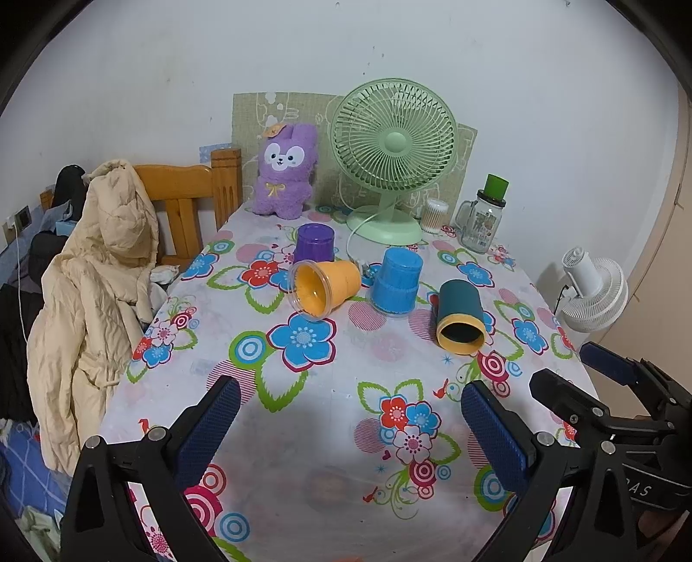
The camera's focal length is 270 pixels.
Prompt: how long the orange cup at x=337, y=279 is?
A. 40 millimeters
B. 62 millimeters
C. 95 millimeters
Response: C

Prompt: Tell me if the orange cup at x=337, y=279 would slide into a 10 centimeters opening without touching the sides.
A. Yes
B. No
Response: A

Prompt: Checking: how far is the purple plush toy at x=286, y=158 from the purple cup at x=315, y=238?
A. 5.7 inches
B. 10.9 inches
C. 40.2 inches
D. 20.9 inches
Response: B

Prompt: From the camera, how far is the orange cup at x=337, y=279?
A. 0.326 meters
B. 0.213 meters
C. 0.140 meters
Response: A

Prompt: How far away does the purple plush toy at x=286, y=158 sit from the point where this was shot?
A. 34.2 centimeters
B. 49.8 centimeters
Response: B

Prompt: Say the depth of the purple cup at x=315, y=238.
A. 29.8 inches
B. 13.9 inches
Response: B

